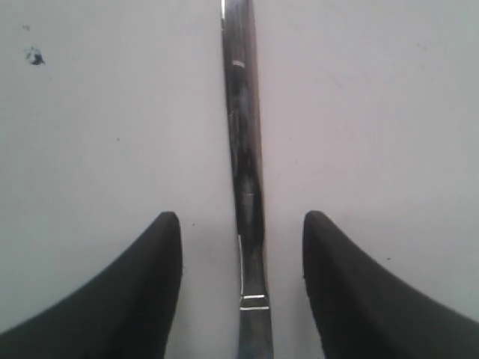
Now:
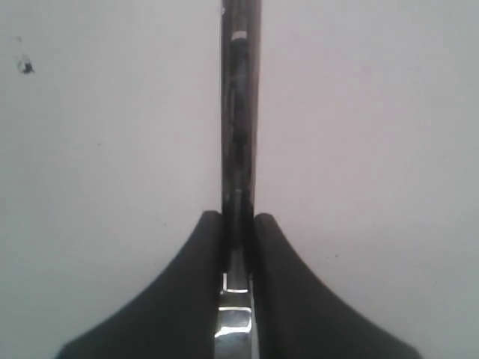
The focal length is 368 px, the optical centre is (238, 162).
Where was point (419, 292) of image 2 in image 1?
[468, 301]
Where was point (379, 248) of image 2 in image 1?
[426, 251]
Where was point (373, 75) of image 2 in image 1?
[426, 54]
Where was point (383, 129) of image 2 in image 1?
[435, 117]
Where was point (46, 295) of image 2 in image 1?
[59, 294]
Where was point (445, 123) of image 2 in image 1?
out of view
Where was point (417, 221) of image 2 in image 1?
[470, 222]
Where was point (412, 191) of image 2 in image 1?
[466, 188]
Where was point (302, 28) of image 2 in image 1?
[345, 0]
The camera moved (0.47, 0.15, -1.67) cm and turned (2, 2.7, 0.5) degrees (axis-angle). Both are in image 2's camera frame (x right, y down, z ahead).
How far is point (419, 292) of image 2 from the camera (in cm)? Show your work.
Same point in image 1: (468, 301)
Lens distortion: small
Without the rotation = (468, 301) rotated by (-2, -2.7, -0.5) degrees = (449, 310)
Shift in x = 449 - 419 = 30 px
Pixels from centre = 449 - 238 = 211 px
Depth = (focal length * move right - pixels from centre * move ahead) / shift = (368 * 0.47 - 211 * (-1.67)) / 30 = (172.96 - (-352.37)) / 30 = 525.33 / 30 = 17.5 cm
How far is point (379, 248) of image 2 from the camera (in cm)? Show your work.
Same point in image 1: (426, 251)
Lens distortion: small
Without the rotation = (426, 251) rotated by (-2, -2.7, -0.5) degrees = (407, 261)
Shift in x = 407 - 379 = 28 px
Pixels from centre = 407 - 238 = 169 px
Depth = (focal length * move right - pixels from centre * move ahead) / shift = (368 * 0.47 - 169 * (-1.67)) / 28 = (172.96 - (-282.23)) / 28 = 455.19 / 28 = 16.3 cm
